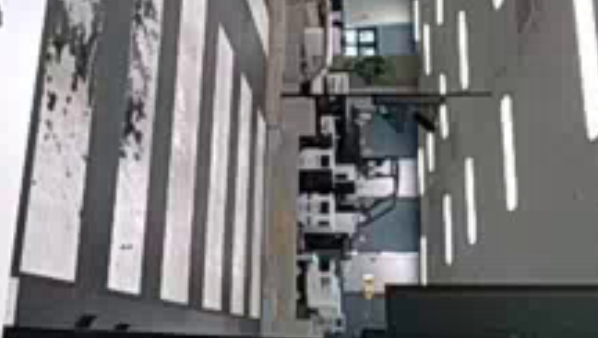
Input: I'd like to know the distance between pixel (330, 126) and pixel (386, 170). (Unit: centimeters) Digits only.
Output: 126
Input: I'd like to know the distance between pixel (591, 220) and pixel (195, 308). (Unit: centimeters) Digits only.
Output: 285
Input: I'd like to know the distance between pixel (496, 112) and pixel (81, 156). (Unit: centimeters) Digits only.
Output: 581
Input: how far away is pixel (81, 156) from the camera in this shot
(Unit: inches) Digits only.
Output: 92
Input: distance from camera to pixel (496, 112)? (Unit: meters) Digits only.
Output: 7.22
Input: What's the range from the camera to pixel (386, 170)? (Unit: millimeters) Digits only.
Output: 10300
